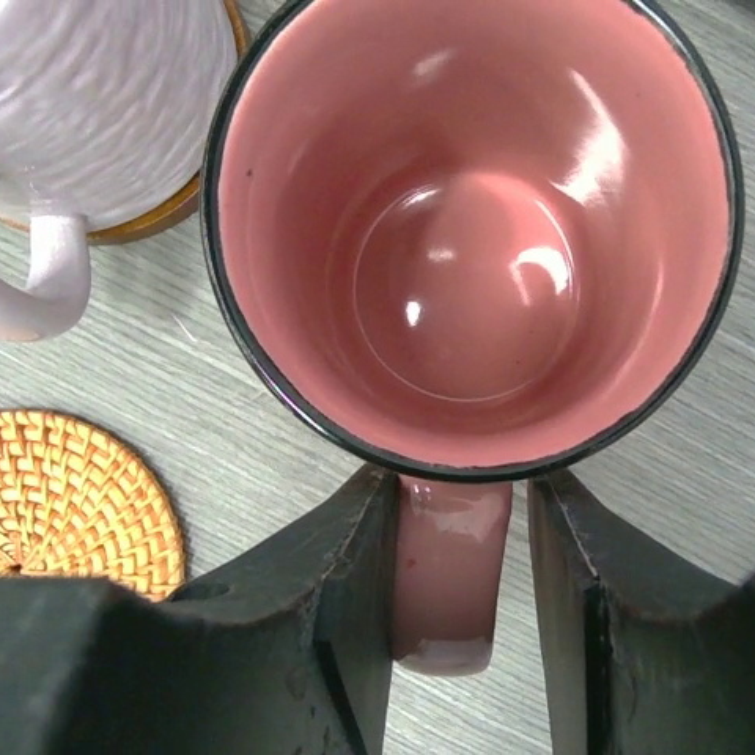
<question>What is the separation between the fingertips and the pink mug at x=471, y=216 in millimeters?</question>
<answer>54 mm</answer>
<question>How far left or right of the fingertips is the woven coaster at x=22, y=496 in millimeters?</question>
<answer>left by 148 mm</answer>
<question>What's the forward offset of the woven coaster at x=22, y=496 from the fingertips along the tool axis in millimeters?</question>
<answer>34 mm</answer>
